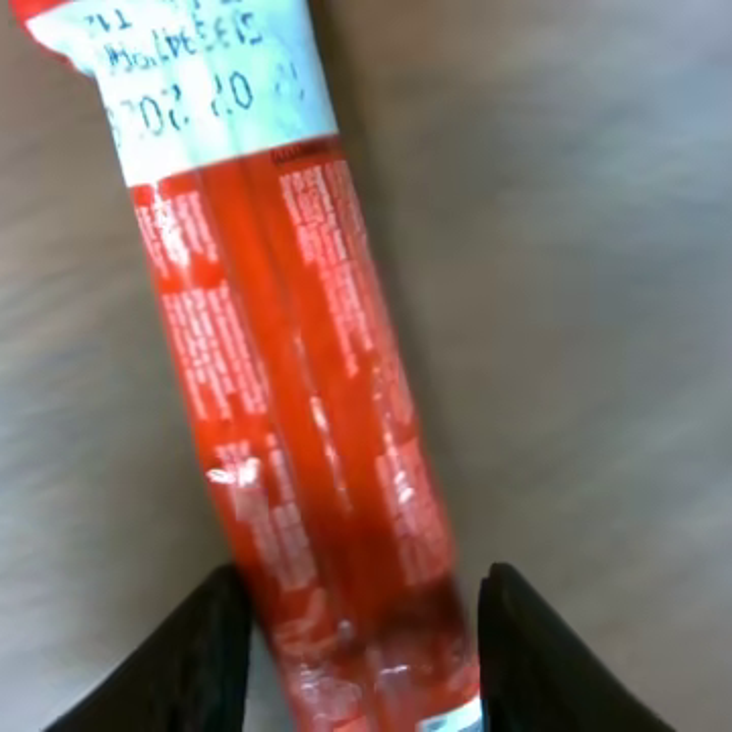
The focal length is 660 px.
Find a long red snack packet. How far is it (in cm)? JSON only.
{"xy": [200, 64], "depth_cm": 7.5}
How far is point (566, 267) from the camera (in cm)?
10.3
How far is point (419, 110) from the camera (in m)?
0.09
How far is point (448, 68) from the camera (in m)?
0.09
